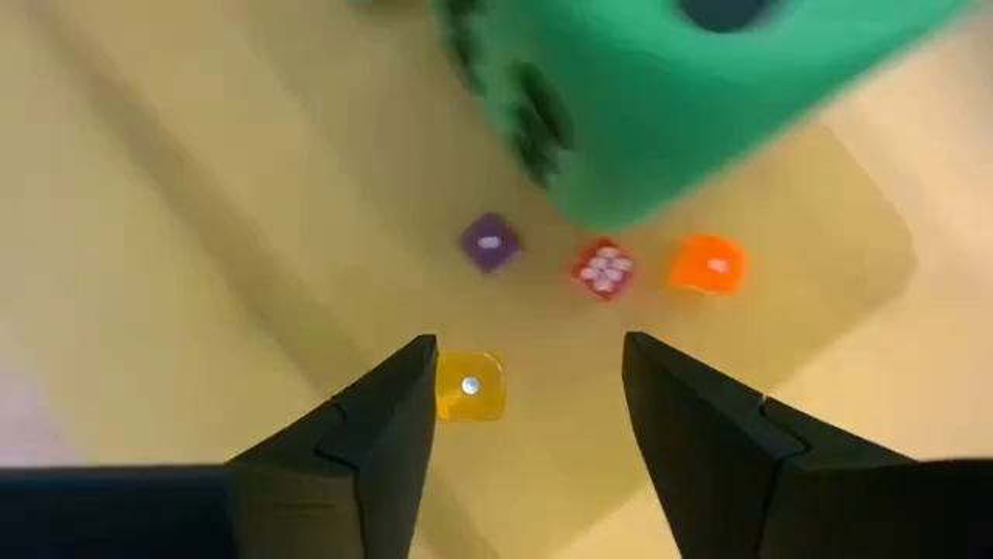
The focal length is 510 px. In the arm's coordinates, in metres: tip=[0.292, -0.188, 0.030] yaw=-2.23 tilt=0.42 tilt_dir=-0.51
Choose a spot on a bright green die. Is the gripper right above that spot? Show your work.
Bright green die: pixel (636, 90)
Where the gripper would land: (539, 348)
Error right in the image ≈ 0.013 m
Error up in the image ≈ 0.044 m
Image right, in the arm's axes = (cos(yaw), sin(yaw)) = (cos(-2.23), sin(-2.23)) = (-0.612, -0.790)
Image up, in the arm's axes = (-sin(yaw), cos(yaw)) = (0.790, -0.612)
Move = error right × image right + error up × image up = 0.013 × (-0.612, -0.790) + 0.044 × (0.790, -0.612) = (0.027, -0.037) m
Target = tip + move = (0.292, -0.188) + (0.027, -0.037) = (0.319, -0.225) m
Length of the move = √(0.027² + (-0.037)²) = 0.046 m
Lined up (within 0.02 m)? 0.046 ≥ 0.02, so no
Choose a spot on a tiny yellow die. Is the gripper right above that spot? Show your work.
Tiny yellow die: pixel (474, 367)
Where the gripper would land: (539, 348)
Error right in the image ≈ -0.020 m
Error up in the image ≈ -0.005 m
Image right, in the arm's axes = (cos(yaw), sin(yaw)) = (cos(-2.23), sin(-2.23)) = (-0.612, -0.790)
Image up, in the arm's axes = (-sin(yaw), cos(yaw)) = (0.790, -0.612)
Move = error right × image right + error up × image up = -0.020 × (-0.612, -0.790) + (-0.005) × (0.790, -0.612) = (0.008, 0.019) m
Target = tip + move = (0.292, -0.188) + (0.008, 0.019) = (0.300, -0.169) m
Length of the move = √(0.008² + 0.019²) = 0.021 m
Lined up (within 0.02 m)? 0.021 ≥ 0.02, so no
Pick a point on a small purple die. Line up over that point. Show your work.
Small purple die: pixel (491, 243)
Where the gripper would land: (539, 348)
Error right in the image ≈ -0.014 m
Error up in the image ≈ 0.031 m
Image right, in the arm's axes = (cos(yaw), sin(yaw)) = (cos(-2.23), sin(-2.23)) = (-0.612, -0.790)
Image up, in the arm's axes = (-sin(yaw), cos(yaw)) = (0.790, -0.612)
Move = error right × image right + error up × image up = -0.014 × (-0.612, -0.790) + 0.031 × (0.790, -0.612) = (0.033, -0.008) m
Target = tip + move = (0.292, -0.188) + (0.033, -0.008) = (0.325, -0.196) m
Length of the move = √(0.033² + (-0.008)²) = 0.034 m
Lined up before moving (within 0.02 m)? 0.034 ≥ 0.02, so no
